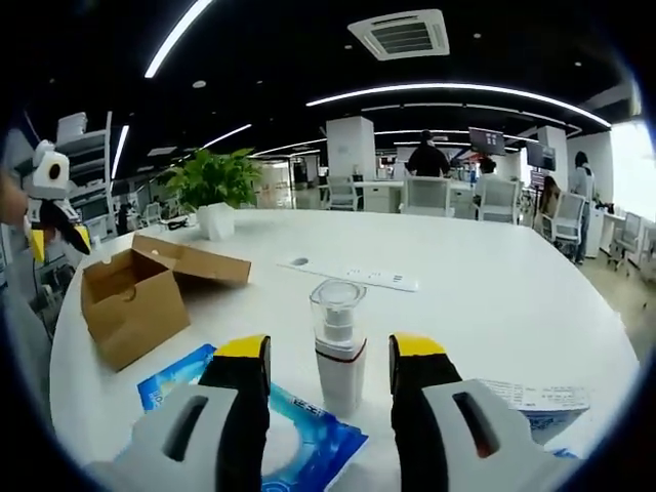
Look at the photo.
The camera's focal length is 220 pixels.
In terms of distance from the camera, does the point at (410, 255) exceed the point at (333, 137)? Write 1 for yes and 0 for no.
0
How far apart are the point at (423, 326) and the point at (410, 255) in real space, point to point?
My estimate is 0.241 m.
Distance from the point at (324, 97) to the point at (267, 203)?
That's roughly 2.701 m.
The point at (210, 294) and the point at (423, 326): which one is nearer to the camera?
The point at (423, 326) sits closer.
